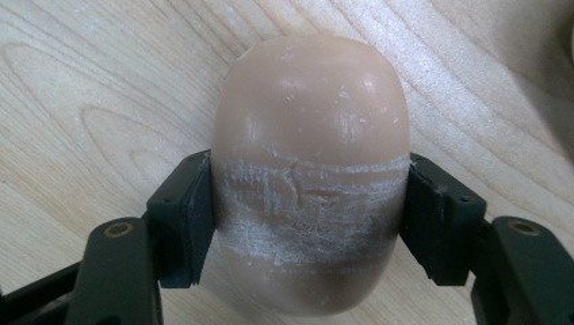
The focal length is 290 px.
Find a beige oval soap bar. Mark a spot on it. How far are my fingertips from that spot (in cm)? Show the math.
Where the fingertips would meet: pixel (309, 184), depth ≈ 11.2 cm
Beige oval soap bar: pixel (309, 150), depth ≈ 7.0 cm
Forward = object depth - fingertip depth = 7.0 - 11.2 = -4.2 cm
Right of the fingertips ≈ -0.3 cm
Down from the fingertips ≈ -1.1 cm
Distance = √(forward² + right² + down²) = √((-4.2)² + (-0.3)² + (-1.1)²) = 4.4 cm
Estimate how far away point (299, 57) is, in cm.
6.9
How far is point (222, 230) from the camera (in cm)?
8.6
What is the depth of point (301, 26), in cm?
8.8
